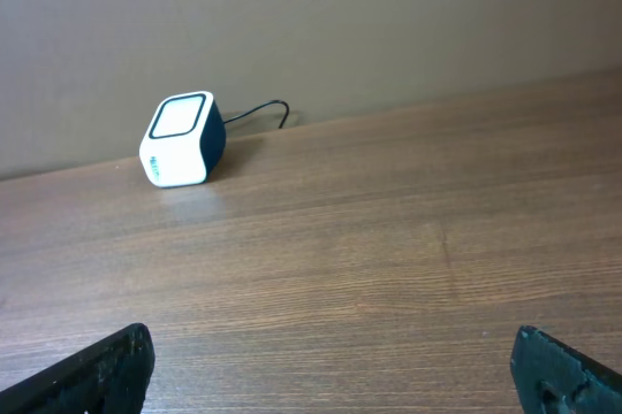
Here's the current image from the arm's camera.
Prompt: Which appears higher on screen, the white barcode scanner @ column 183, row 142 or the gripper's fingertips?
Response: the white barcode scanner @ column 183, row 142

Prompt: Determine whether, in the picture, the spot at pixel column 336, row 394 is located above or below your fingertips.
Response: below

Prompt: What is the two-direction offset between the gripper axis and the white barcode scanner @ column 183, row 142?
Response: left 193 mm, then down 52 mm

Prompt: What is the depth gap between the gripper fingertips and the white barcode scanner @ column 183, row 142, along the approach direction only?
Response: 393 mm

